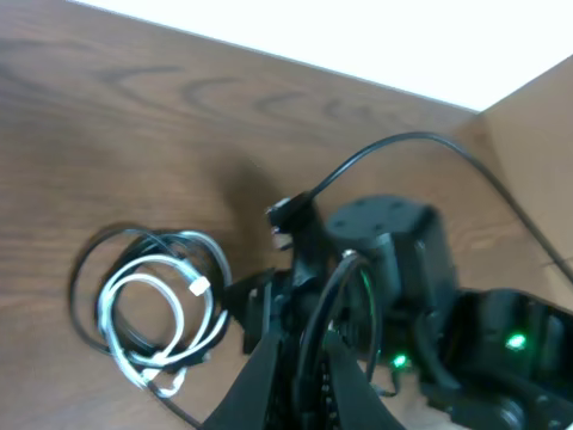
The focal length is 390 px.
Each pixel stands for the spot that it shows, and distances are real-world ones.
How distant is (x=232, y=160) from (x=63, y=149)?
185mm

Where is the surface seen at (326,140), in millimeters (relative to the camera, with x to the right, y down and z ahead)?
(63, -117, 610)

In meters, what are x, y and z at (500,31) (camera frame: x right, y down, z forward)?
(0.391, -0.335, 0.686)

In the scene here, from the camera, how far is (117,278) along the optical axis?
0.372 metres

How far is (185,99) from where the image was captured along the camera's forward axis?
1.607ft

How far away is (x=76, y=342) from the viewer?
33.8cm

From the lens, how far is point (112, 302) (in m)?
0.363

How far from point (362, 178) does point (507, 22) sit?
1.277ft

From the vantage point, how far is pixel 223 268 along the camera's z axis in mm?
435

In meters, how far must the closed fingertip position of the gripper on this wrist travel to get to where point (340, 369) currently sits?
0.024

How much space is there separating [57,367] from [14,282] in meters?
0.079

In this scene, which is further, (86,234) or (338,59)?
(338,59)

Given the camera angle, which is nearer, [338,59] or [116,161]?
[116,161]

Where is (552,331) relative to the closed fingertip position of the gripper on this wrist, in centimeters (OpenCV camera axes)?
(15.3, 3.5, 12.5)

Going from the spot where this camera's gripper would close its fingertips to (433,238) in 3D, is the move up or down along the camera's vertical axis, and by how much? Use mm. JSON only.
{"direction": "up", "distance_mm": 20}

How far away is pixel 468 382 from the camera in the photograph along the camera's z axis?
215 mm

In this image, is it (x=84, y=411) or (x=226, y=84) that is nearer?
(x=84, y=411)

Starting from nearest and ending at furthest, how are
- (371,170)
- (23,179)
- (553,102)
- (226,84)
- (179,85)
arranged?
(23,179), (179,85), (226,84), (371,170), (553,102)

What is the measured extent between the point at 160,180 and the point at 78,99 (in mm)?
118

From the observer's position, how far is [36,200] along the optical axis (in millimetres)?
360

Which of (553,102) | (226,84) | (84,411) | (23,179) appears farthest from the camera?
(553,102)

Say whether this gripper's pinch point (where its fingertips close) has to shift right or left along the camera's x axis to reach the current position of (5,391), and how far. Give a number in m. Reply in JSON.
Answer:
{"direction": "left", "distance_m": 0.217}

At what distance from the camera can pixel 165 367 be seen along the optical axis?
36.8 cm

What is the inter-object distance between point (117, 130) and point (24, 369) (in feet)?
0.798

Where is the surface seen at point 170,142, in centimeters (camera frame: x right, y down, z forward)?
(-13.5, -8.4, 45.7)

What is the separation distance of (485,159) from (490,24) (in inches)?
13.15

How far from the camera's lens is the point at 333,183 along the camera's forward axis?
58.4 cm
